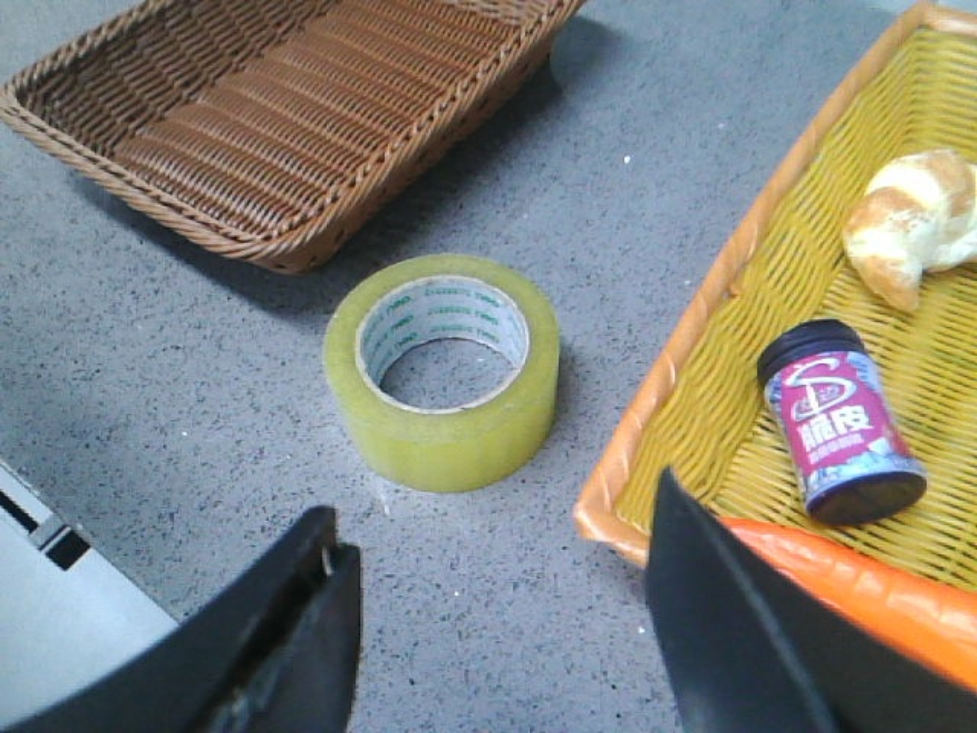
TCP to the yellow basket at (696, 419) along tool axis:
7.9 inches
nearest to gripper (the croissant | the tape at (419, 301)):
the tape
left/right shift for the yellow basket at (696, 419):
3.5 inches right
